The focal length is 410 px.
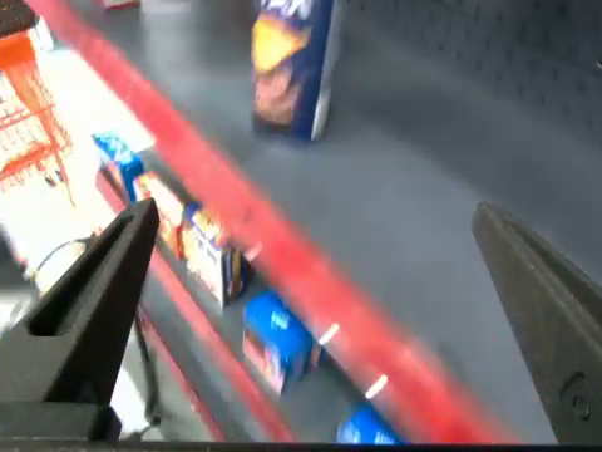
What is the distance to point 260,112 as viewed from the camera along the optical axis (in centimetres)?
32.8

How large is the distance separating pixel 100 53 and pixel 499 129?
40.0 cm

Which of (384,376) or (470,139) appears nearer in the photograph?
(384,376)

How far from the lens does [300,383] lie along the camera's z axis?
0.553m

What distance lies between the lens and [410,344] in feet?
0.773

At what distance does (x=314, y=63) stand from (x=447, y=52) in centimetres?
21.1

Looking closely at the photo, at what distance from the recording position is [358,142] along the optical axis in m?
0.340

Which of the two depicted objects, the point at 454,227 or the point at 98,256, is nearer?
the point at 98,256

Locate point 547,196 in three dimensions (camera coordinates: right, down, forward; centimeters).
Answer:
(18.8, -2.2, 31.5)

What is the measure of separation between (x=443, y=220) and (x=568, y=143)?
0.158 meters

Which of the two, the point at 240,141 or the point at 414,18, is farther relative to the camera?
the point at 414,18

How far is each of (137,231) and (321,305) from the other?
18.0cm

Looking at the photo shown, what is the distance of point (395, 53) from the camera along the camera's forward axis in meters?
0.422

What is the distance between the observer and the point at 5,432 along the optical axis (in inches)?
2.26

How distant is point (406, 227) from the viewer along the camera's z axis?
289 millimetres

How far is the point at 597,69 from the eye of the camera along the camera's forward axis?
0.358 meters

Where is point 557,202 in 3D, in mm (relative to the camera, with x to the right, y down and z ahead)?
(193, -17, 311)
